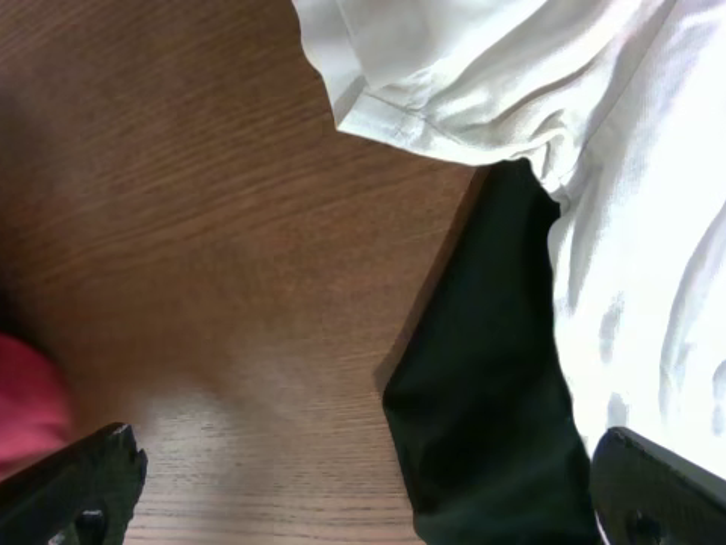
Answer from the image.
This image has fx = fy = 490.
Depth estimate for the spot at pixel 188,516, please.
29.2 cm
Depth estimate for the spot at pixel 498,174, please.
16.5 cm
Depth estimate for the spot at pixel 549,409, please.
17.7 cm
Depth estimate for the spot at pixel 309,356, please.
22.3 cm
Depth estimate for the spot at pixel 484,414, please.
19.0 cm
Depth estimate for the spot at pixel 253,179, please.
20.1 cm
